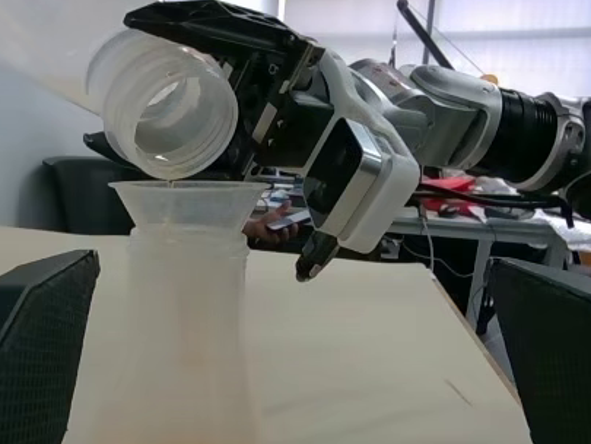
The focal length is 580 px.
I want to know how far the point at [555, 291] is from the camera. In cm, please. I'd estimate 8.3 cm.
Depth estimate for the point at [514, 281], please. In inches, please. 3.8 in, roughly.
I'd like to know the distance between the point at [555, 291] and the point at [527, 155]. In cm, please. Just about 28.4 cm.
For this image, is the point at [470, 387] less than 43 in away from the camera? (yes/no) yes
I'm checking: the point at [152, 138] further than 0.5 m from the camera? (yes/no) no
